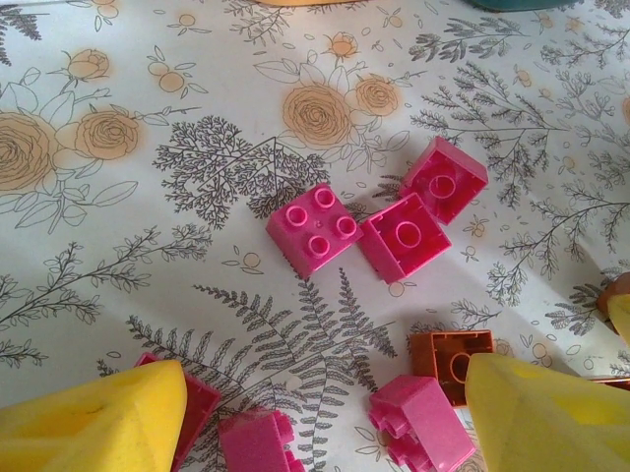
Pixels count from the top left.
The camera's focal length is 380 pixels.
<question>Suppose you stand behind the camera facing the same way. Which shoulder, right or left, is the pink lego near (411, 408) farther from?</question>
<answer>Left</answer>
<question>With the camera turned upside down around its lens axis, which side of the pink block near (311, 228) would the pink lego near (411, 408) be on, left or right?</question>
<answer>Left</answer>
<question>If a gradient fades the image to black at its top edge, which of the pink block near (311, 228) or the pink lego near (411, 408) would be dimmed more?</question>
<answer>The pink block</answer>
